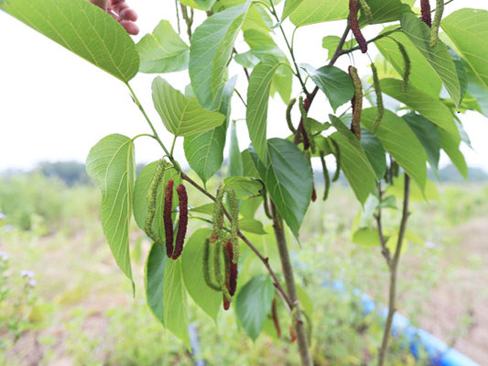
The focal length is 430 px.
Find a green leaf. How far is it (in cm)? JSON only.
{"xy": [115, 193], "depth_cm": 44.2}
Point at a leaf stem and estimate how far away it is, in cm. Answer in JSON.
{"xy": [153, 128], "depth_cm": 44.8}
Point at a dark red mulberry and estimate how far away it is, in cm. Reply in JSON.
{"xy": [168, 218], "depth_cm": 43.0}
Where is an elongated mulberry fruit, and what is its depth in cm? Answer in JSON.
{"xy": [154, 202], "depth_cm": 42.4}
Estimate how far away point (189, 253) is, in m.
0.548
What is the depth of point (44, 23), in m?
0.359
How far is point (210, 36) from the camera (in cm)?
38.9
